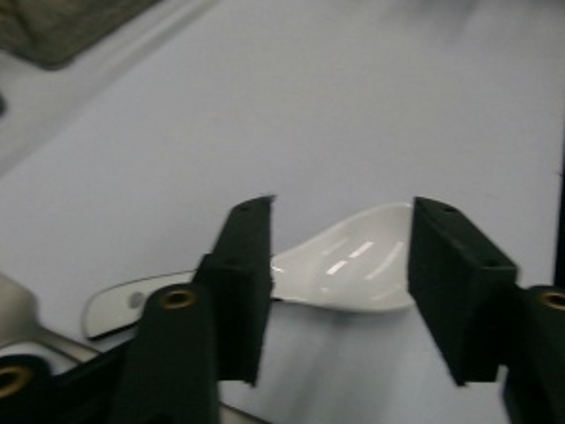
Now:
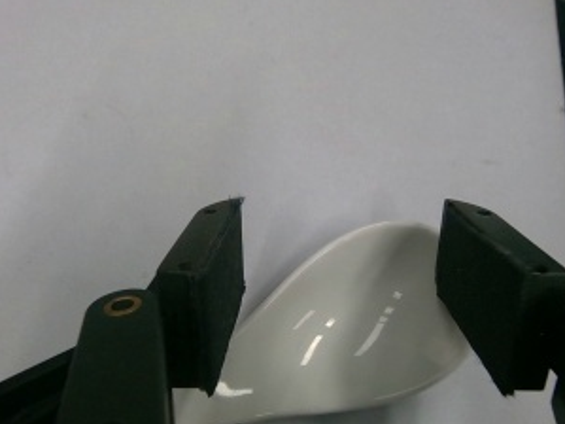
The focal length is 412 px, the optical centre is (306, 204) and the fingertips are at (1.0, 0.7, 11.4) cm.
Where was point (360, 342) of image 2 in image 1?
[369, 271]
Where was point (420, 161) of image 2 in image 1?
[436, 185]
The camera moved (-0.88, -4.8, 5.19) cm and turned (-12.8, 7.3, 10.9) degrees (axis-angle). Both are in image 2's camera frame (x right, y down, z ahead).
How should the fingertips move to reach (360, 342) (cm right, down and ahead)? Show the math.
In image 1: (369, 271)
Lens distortion: small
Corrected for the turn = (369, 271) rotated by (12.8, -7.3, -10.9) degrees = (318, 171)
Disparity in y = 171 − 342 = -171 px
Pixels from centre = 171 − 204 = -33 px
Depth = (focal length × move down − pixels from centre × move ahead) ÷ disparity = (412 × (-4.8) − (-33) × 5.19) ÷ (-171) = (-1977.6 − (-171.27)) ÷ (-171) = -1806.33 ÷ (-171) = 10.6 cm
Right of the camera = (x − centre x) × depth ÷ focal length = (360 − 306) × 10.6 ÷ 412 = 1.4 cm
Down from the camera = (y − centre y) × depth ÷ focal length = (342 − 204) × 10.6 ÷ 412 = 3.6 cm
Offset = (right, down, depth) − fingertips = (1.4, 3.6, 10.6) − (1.0, 0.7, 11.4) = (0.4, 2.9, -0.8) cm
Between the fingers? no
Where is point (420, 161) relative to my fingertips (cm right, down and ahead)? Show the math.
In image 1: (436, 185)
Lens distortion: small
Corrected for the turn = (436, 185) rotated by (12.8, -7.3, -10.9) degrees = (370, 73)
Disparity in y = 73 − 161 = -88 px
Pixels from centre = 73 − 204 = -131 px
Depth = (focal length × move down − pixels from centre × move ahead) ÷ disparity = (412 × (-4.8) − (-131) × 5.19) ÷ (-88) = (-1977.6 − (-679.89)) ÷ (-88) = -1297.71 ÷ (-88) = 14.7 cm
Right of the camera = (x − centre x) × depth ÷ focal length = (420 − 306) × 14.7 ÷ 412 = 4.1 cm
Down from the camera = (y − centre y) × depth ÷ focal length = (161 − 204) × 14.7 ÷ 412 = -1.5 cm
Offset = (right, down, depth) − fingertips = (4.1, -1.5, 14.7) − (1.0, 0.7, 11.4) = (3.1, -2.2, 3.3) cm
Between the fingers? no
